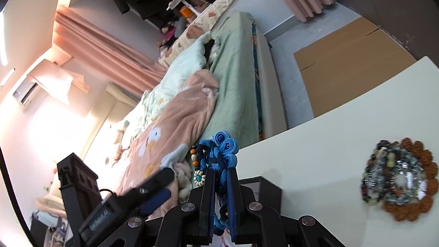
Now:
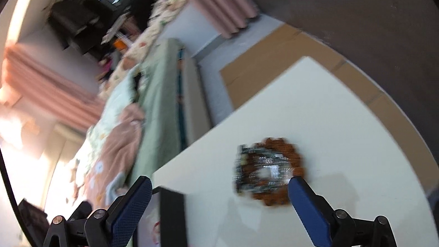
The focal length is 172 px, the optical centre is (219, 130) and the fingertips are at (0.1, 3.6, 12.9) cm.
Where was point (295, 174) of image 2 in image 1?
[430, 187]
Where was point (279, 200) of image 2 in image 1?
[412, 216]
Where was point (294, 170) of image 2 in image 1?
[428, 182]
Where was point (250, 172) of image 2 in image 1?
[390, 176]
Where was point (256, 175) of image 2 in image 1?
[394, 181]
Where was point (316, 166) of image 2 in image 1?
out of view
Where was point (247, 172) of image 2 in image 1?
[388, 176]
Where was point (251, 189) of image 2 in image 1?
[392, 200]
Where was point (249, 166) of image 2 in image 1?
[390, 169]
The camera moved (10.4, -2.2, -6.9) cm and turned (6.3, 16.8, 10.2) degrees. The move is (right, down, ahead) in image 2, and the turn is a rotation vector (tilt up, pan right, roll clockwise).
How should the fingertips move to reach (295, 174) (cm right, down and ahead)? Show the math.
Same point in image 1: (430, 187)
Lens distortion: too large to triangulate
Depth ≈ 17.4 cm
Right of the camera ≈ 8.5 cm
Down from the camera ≈ 4.9 cm
Offset = (right, down, depth) - fingertips = (8.5, 4.9, 17.4) - (0.1, 3.6, 12.9) = (8.4, 1.3, 4.5) cm
Is that point where the fingertips would close? no
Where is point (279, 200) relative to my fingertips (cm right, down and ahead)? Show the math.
Same point in image 1: (412, 216)
Lens distortion: too large to triangulate
Depth ≈ 17.8 cm
Right of the camera ≈ 6.9 cm
Down from the camera ≈ 8.2 cm
Offset = (right, down, depth) - fingertips = (6.9, 8.2, 17.8) - (0.1, 3.6, 12.9) = (6.8, 4.6, 4.9) cm
Is that point where the fingertips would close? no
